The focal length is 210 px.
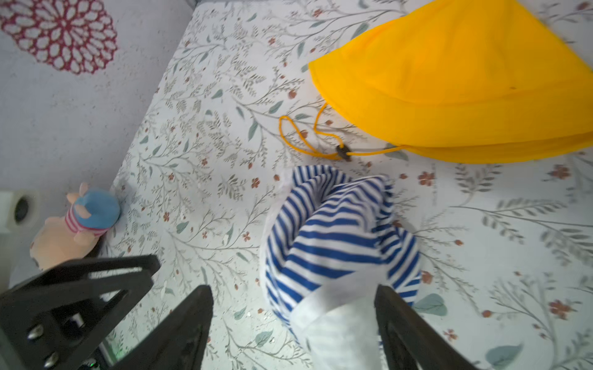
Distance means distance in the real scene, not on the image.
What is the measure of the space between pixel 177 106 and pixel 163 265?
31.8 centimetres

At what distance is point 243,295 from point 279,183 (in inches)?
6.34

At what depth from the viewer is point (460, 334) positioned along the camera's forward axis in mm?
198

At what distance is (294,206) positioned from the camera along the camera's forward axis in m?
0.214

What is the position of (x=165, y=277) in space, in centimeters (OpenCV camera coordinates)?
(-23.2, 16.4, 37.2)

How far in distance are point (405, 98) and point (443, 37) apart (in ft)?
0.232

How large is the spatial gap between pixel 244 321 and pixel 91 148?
0.548 metres

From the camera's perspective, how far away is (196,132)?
42.2cm

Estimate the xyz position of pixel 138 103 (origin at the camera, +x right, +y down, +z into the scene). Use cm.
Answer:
(-42.1, -19.3, 55.6)

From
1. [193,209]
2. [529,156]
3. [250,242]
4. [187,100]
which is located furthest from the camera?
[187,100]

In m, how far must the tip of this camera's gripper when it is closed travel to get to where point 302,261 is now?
0.070

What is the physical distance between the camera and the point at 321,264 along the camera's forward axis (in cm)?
15.8

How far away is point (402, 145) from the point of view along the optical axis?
0.254 metres

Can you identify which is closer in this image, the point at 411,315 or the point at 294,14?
the point at 411,315

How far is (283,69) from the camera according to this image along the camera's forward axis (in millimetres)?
363

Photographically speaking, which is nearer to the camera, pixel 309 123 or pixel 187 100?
pixel 309 123

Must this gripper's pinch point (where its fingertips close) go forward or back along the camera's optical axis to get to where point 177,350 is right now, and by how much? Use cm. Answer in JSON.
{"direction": "back", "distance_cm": 2.5}

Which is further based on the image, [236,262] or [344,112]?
[236,262]

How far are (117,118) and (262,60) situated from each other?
42.3 cm

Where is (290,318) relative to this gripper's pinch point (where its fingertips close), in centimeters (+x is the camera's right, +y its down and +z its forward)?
(-0.2, 4.9, 6.4)

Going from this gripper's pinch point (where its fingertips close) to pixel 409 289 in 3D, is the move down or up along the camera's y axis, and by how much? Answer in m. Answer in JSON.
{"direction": "down", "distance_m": 0.049}

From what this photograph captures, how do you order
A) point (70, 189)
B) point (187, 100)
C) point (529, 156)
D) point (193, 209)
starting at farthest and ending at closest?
point (70, 189) → point (187, 100) → point (193, 209) → point (529, 156)

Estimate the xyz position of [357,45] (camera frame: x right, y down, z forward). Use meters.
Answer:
(0.088, -0.177, 0.290)

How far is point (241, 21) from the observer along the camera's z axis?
44.1 cm

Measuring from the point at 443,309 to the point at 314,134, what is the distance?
0.244 meters

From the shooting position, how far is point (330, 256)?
16.0 centimetres

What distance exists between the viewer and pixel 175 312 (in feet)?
0.245
